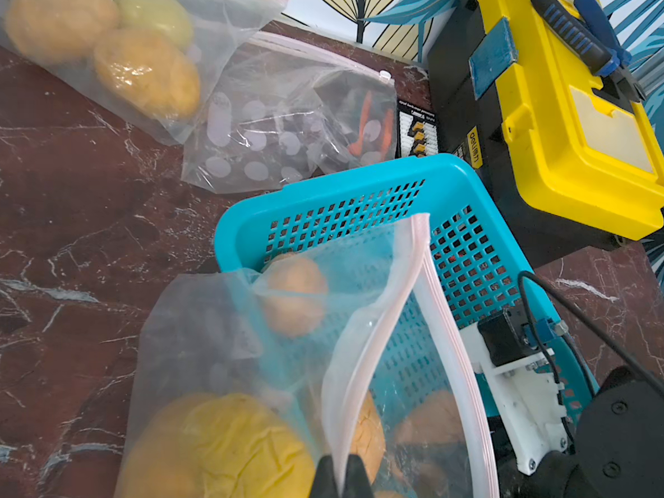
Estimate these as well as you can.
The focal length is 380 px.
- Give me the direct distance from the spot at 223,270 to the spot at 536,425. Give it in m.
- 0.221m
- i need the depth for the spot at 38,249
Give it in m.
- 0.300m
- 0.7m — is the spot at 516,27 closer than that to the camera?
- yep
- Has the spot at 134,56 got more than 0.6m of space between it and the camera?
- nope
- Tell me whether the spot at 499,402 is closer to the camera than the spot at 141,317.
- yep
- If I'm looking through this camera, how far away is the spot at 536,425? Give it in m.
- 0.237m
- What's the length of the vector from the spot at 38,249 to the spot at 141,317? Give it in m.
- 0.092m
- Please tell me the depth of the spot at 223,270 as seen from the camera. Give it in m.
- 0.241m
